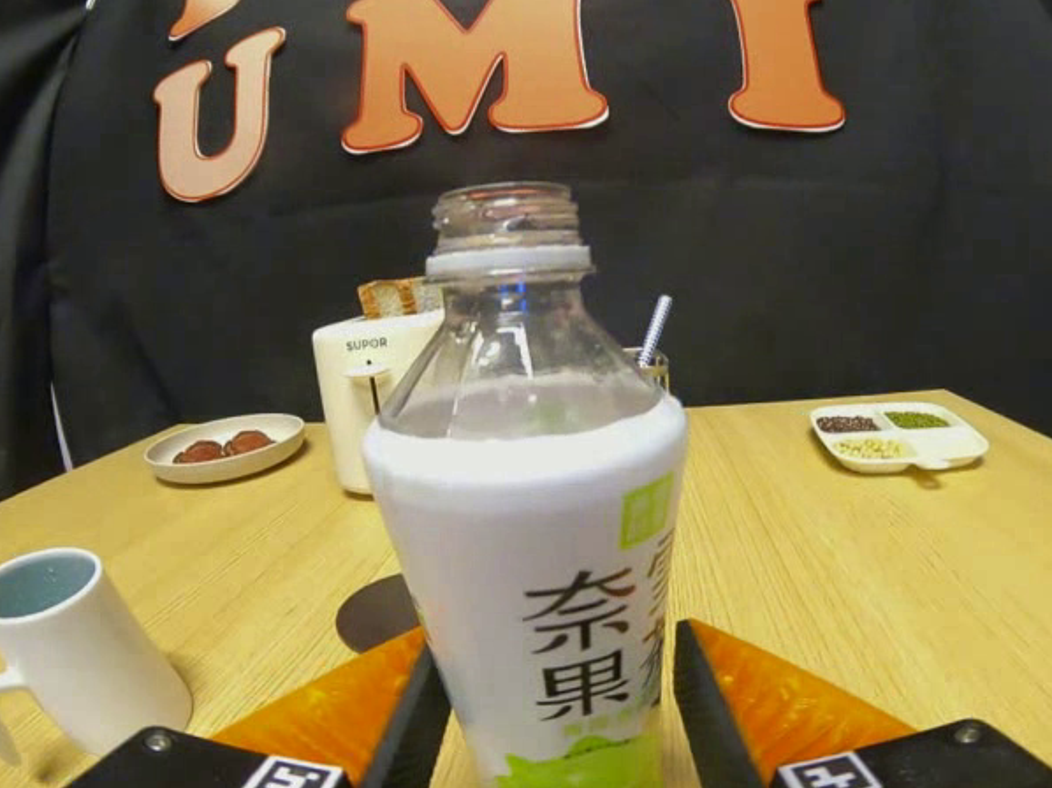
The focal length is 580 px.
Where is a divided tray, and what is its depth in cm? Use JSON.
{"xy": [901, 435], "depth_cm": 43.7}
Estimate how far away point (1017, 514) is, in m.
0.31
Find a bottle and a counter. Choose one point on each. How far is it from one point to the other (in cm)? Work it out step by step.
Bottle: at (532, 565), depth ≈ 8.9 cm
Counter: at (1008, 604), depth ≈ 23.2 cm
Offset across the image ≈ 27.4 cm
Depth offset = 23.2 - 8.9 = 14.3 cm
Total distance = sqrt(offset across the image^2 + depth offset^2) = sqrt(27.4^2 + 14.3^2) = 30.9 cm
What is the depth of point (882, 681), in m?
0.21
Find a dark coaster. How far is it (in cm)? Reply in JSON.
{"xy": [380, 611], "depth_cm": 29.0}
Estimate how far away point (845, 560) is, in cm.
30.7
